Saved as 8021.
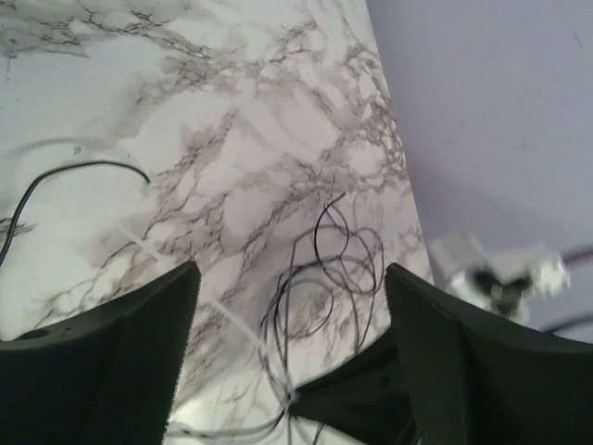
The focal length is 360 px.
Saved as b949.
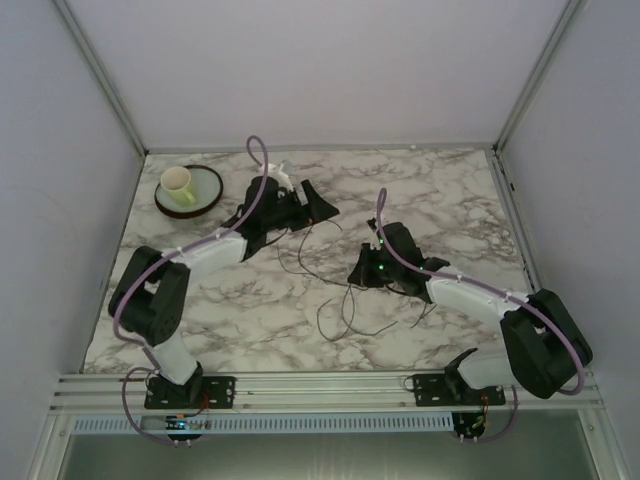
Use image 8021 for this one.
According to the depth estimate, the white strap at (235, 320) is 0.32 m from the camera.
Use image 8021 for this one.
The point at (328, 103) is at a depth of 0.47 m.
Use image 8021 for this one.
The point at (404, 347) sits 0.12 m from the camera.
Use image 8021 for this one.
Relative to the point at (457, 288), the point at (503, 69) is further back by 0.37 m.
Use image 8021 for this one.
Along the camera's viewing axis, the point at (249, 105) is 0.36 m out.
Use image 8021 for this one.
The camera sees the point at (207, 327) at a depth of 0.29 m.
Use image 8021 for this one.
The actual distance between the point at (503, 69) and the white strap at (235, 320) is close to 0.57 m.
